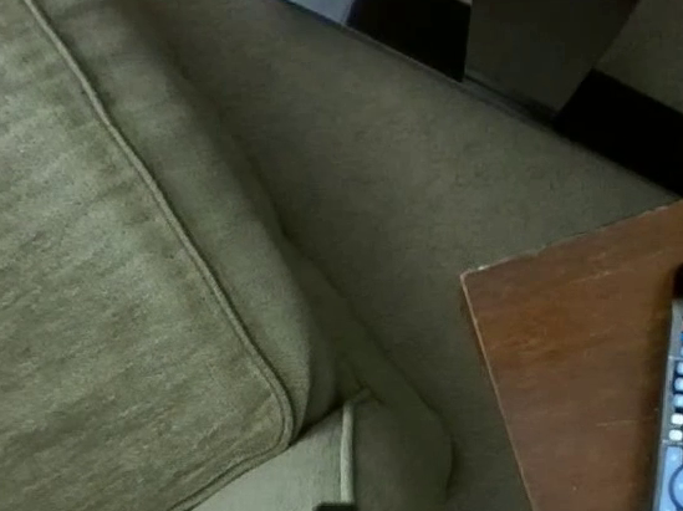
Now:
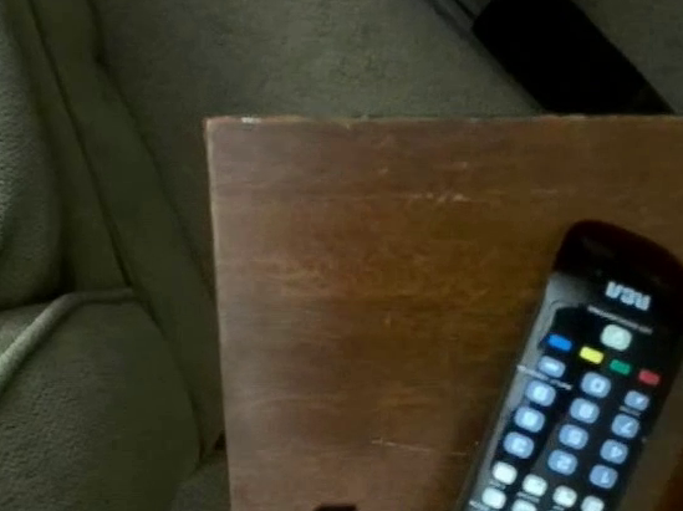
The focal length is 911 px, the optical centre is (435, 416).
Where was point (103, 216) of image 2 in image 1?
[335, 344]
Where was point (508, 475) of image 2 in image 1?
[680, 419]
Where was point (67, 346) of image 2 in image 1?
[365, 431]
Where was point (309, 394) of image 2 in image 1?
[552, 407]
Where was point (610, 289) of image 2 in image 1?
out of view
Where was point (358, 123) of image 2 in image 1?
[540, 251]
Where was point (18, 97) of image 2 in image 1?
[293, 286]
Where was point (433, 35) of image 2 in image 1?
[519, 133]
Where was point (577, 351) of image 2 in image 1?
out of view
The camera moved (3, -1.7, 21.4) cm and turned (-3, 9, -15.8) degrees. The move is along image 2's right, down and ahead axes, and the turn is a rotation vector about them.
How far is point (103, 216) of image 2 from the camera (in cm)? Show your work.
Match in image 1: (335, 344)
Lens distortion: small
Corrected for the turn = (335, 344) rotated by (3, -9, 15.8) degrees = (218, 248)
Disparity in x = 218 - 103 = 115 px
Pixels from centre = 218 - 435 = -217 px
Depth = (focal length × move right - pixels from centre × move ahead) / disparity = (911 × 3 - (-217) × 21.4) / 115 = (2733 - (-4643.8)) / 115 = 7376.8 / 115 = 64.1 cm
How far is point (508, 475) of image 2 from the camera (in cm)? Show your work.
Match in image 1: (680, 419)
Lens distortion: small
Corrected for the turn = (680, 419) rotated by (3, -9, 15.8) degrees = (530, 418)
Disparity in y = 418 - 475 = -57 px
Pixels from centre = 418 - 416 = 2 px
Depth = (focal length × move down - pixels from centre × move ahead) / disparity = (911 × (-1.7) - 2 × 21.4) / (-57) = (-1548.7 - 42.8) / (-57) = -1591.5 / (-57) = 27.9 cm
